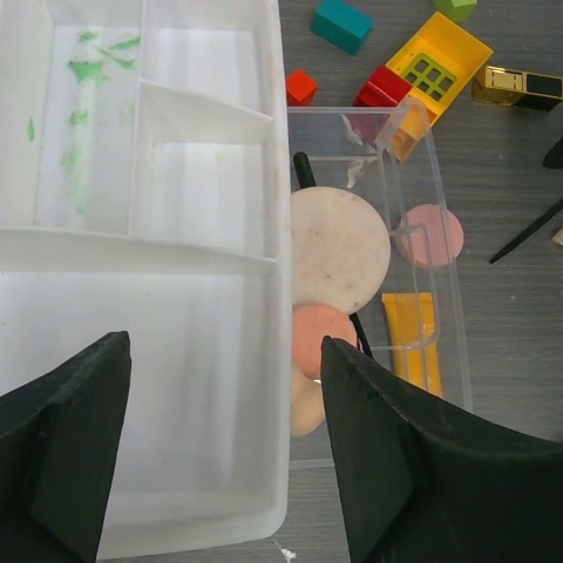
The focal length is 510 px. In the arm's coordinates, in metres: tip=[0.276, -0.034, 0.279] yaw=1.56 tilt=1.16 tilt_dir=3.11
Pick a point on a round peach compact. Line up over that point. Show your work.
Round peach compact: pixel (340, 249)
Spot straight below the gripper: (218, 369)
Error right in the image ≈ 0.080 m
Error up in the image ≈ 0.089 m
Image right, in the arm's axes = (cos(yaw), sin(yaw)) = (cos(1.56), sin(1.56)) = (0.011, 1.000)
Image up, in the arm's axes = (-sin(yaw), cos(yaw)) = (-1.000, 0.011)
Move = error right · image right + error up · image up = 0.080 · (0.011, 1.000) + 0.089 · (-1.000, 0.011) = (-0.088, 0.081) m
Goal = tip + move = (0.276, -0.034) + (-0.088, 0.081) = (0.188, 0.047) m
Distance to move = √((-0.088)² + 0.081²) = 0.120 m
Lined up before moving (within 0.02 m)? 0.120 ≥ 0.02, so no
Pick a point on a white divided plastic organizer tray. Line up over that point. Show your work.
White divided plastic organizer tray: pixel (22, 199)
Spot straight below the gripper: (218, 369)
Error right in the image ≈ -0.082 m
Error up in the image ≈ 0.067 m
Image right, in the arm's axes = (cos(yaw), sin(yaw)) = (cos(1.56), sin(1.56)) = (0.011, 1.000)
Image up, in the arm's axes = (-sin(yaw), cos(yaw)) = (-1.000, 0.011)
Move = error right · image right + error up · image up = -0.082 · (0.011, 1.000) + 0.067 · (-1.000, 0.011) = (-0.068, -0.081) m
Goal = tip + move = (0.276, -0.034) + (-0.068, -0.081) = (0.208, -0.115) m
Distance to move = √((-0.068)² + (-0.081)²) = 0.106 m
Lined up before moving (within 0.02 m)? 0.106 ≥ 0.02, so no
